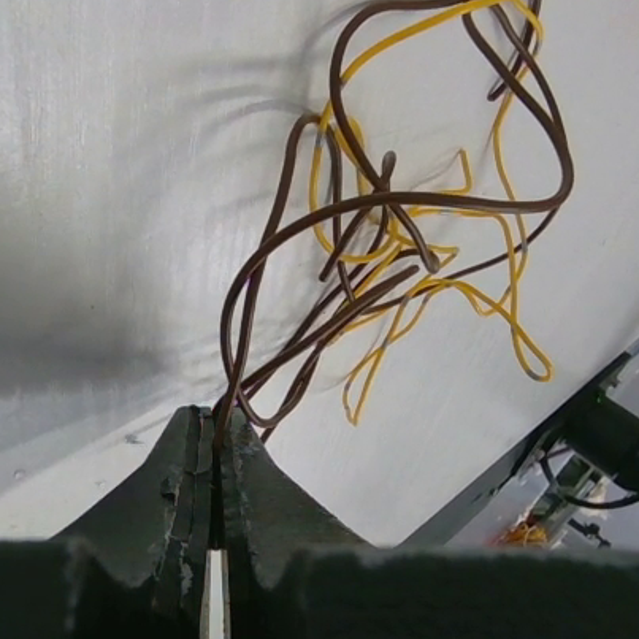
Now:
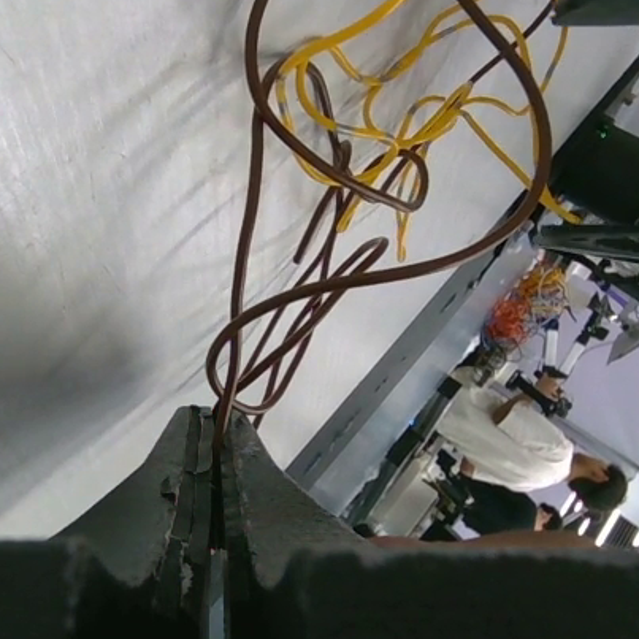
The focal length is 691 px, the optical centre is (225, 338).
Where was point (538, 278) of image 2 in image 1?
[523, 533]
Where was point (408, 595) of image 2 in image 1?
on the gripper
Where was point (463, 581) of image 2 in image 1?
on the gripper
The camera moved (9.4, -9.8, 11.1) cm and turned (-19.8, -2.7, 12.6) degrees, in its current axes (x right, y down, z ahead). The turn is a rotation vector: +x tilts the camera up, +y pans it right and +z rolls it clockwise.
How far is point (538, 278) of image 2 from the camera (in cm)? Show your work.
Match in image 1: (523, 533)
Lens distortion: small
With the camera's turn undone = (523, 533) rotated by (19.8, 2.7, -12.6) degrees = (565, 220)
Disparity in y = 220 - 278 = -58 px
Pixels from centre = 220 - 338 = -118 px
Depth = (focal length · move down - pixels from centre · move ahead) / disparity = (691 · (-9.8) - (-118) · 11.1) / (-58) = (-6771.8 - (-1309.8)) / (-58) = -5462 / (-58) = 94.2 cm
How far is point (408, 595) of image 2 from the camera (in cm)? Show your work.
Match in image 1: it moves with the camera, so can't triangulate
Depth ≈ 3.2 cm
